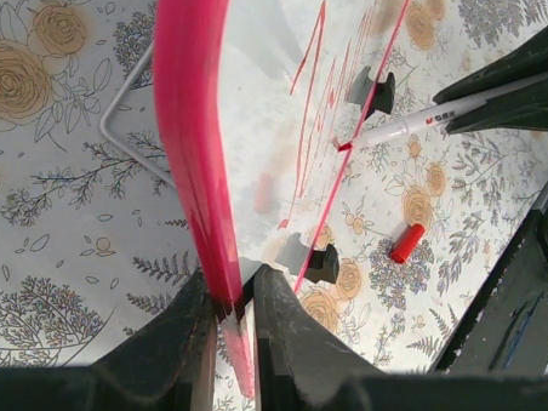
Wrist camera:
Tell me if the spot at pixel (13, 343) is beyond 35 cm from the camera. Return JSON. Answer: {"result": false}
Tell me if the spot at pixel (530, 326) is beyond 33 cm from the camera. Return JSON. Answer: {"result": true}
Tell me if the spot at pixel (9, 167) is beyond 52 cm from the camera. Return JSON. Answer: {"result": false}
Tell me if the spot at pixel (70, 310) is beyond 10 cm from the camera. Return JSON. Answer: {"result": true}
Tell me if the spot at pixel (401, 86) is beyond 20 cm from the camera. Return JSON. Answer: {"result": true}
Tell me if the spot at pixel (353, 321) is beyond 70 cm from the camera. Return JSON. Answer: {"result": false}
